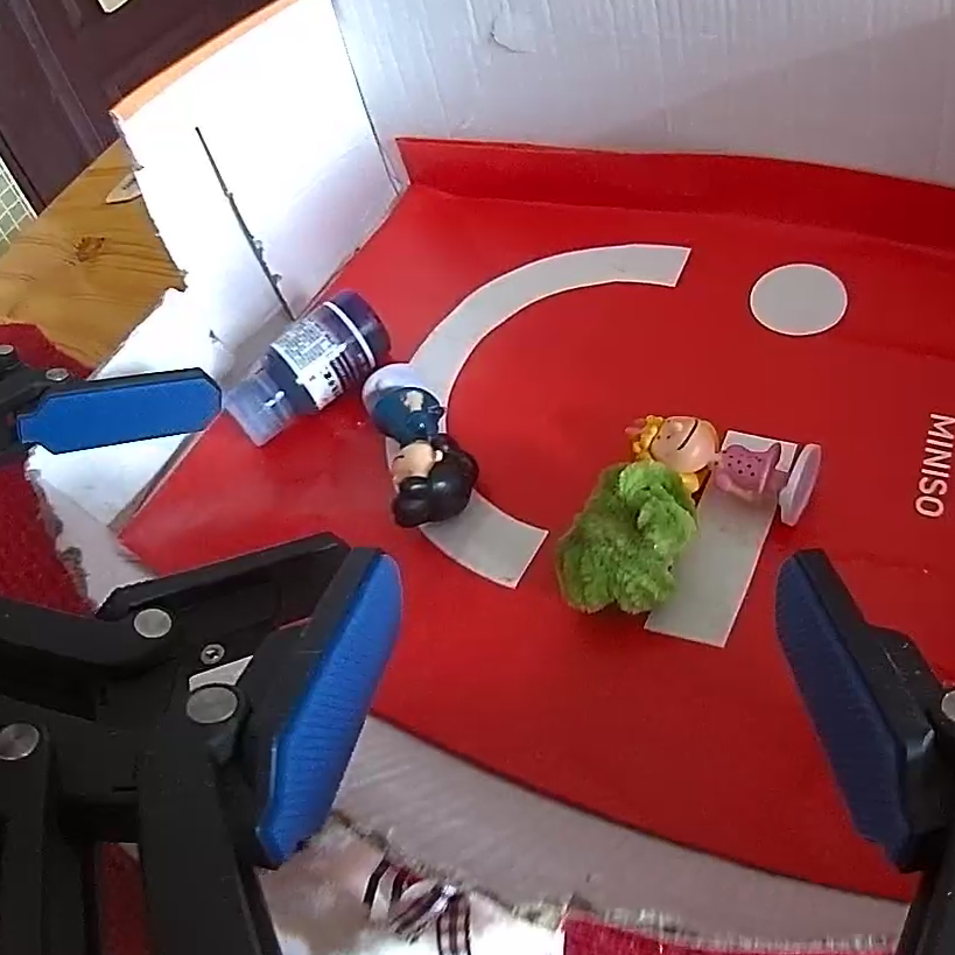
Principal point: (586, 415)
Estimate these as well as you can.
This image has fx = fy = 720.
From the gripper camera's point of view, where exactly is the green fuzzy toy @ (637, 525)? Please answer with x, y, z in centimetres using the axes x right, y down, z forward. (1.2, 3.2, 15.5)
